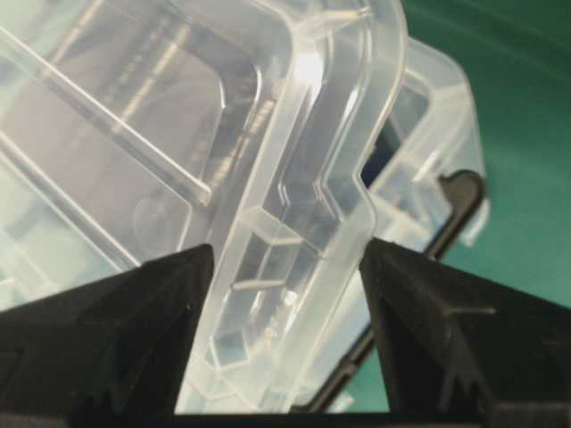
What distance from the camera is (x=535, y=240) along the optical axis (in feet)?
0.96

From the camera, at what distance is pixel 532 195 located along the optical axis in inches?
11.70

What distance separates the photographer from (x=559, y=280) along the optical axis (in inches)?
11.19

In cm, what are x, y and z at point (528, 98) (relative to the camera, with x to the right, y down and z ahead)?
(13.3, -6.7, 31.3)

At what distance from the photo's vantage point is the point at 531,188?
0.30 metres

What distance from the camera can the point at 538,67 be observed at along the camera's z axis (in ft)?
1.04

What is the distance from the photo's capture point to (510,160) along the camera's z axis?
307 millimetres

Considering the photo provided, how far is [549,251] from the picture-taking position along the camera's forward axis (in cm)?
28.8

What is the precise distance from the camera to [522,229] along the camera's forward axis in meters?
0.30

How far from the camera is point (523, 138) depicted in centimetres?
30.7
